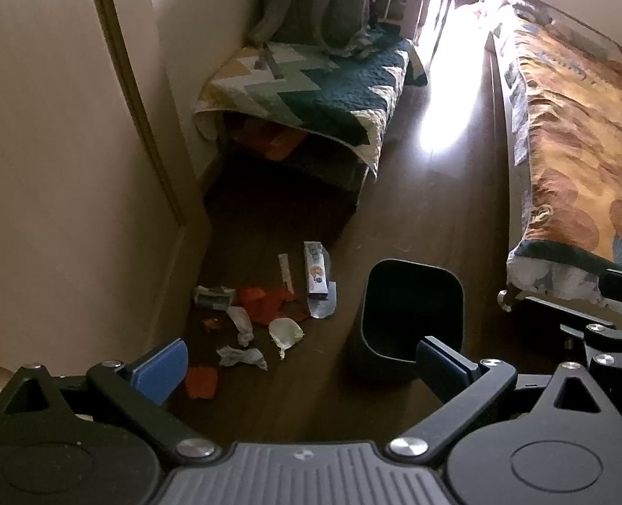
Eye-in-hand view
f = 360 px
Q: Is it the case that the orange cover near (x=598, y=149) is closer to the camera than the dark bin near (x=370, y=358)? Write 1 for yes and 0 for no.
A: 0
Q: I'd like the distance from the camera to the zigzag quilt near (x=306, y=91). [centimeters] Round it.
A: 99 centimeters.
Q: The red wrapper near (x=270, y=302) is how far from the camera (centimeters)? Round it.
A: 107 centimeters.
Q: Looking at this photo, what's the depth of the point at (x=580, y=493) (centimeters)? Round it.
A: 4 centimeters.
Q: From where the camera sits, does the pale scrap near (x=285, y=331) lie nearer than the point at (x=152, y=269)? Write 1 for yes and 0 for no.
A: 0
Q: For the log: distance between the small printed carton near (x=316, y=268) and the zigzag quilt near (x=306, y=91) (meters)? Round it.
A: 0.52 meters.
